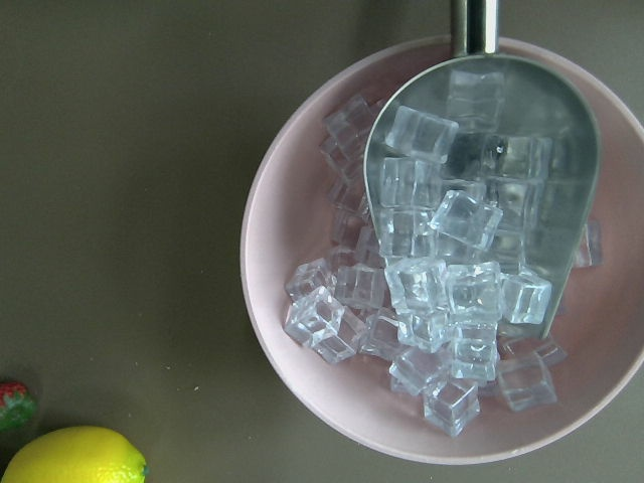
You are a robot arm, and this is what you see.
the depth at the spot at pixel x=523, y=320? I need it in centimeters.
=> 22.5cm.
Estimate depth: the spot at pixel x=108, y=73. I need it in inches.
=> 12.3in.
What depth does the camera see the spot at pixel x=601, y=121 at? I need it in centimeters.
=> 21.6cm.
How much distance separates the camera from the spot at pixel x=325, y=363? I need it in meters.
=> 0.264m.
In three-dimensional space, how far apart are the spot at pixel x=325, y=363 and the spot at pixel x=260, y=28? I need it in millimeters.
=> 216mm.
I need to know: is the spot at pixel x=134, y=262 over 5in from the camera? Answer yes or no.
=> Yes.
